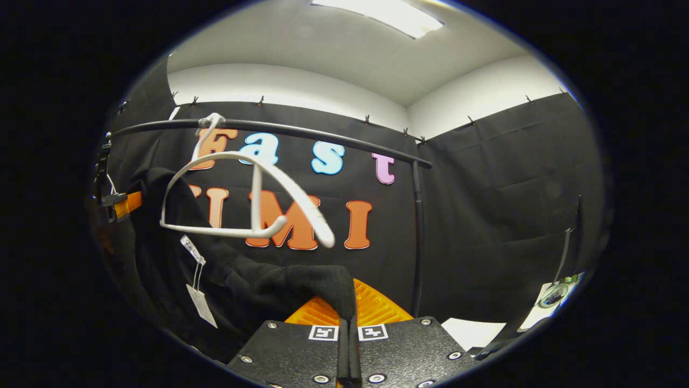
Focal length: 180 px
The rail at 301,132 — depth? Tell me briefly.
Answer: 294 millimeters.
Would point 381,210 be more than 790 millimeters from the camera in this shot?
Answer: yes
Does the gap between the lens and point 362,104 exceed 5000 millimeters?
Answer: no
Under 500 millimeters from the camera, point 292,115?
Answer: no
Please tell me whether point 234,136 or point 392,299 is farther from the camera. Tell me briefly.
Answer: The farther one is point 392,299.
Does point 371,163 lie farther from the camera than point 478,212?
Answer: yes
